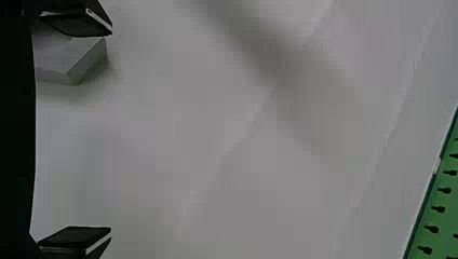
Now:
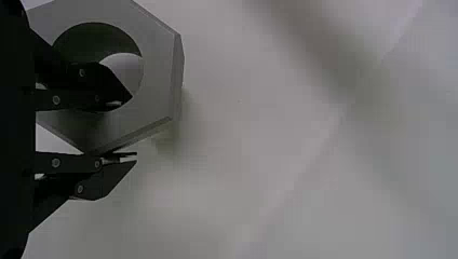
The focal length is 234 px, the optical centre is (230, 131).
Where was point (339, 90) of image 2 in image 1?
[267, 73]
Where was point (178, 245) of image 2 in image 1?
[154, 191]
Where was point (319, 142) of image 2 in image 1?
[253, 113]
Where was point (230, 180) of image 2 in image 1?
[189, 142]
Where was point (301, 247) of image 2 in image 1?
[244, 187]
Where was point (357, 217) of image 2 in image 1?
[282, 164]
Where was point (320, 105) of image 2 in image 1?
[253, 85]
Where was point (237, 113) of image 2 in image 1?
[191, 93]
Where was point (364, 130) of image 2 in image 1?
[286, 102]
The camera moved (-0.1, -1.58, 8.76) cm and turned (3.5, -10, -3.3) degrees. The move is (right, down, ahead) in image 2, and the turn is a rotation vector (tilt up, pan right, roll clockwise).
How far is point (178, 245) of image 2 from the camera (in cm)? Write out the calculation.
Match in image 1: (154, 191)
Lens distortion: small
With the camera's turn undone = (154, 191) rotated by (-3.5, 10, 3.3) degrees = (193, 200)
Disparity in y = 200 - 245 = -45 px
Pixels from centre = 200 - 131 = 69 px
Depth = (focal length · move down - pixels from centre · move ahead) / disparity = (234 · (-1.58) - 69 · 8.76) / (-45) = (-369.72 - 604.44) / (-45) = -974.16 / (-45) = 21.6 cm
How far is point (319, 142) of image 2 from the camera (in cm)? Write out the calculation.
Match in image 1: (253, 113)
Lens distortion: small
With the camera's turn undone = (253, 113) rotated by (-3.5, 10, 3.3) degrees = (296, 130)
Disparity in x = 296 - 319 = -23 px
Pixels from centre = 296 - 230 = 66 px
Depth = (focal length · move right - pixels from centre · move ahead) / disparity = (234 · (-0.1) - 66 · 8.76) / (-23) = (-23.4 - 578.16) / (-23) = -601.56 / (-23) = 26.2 cm
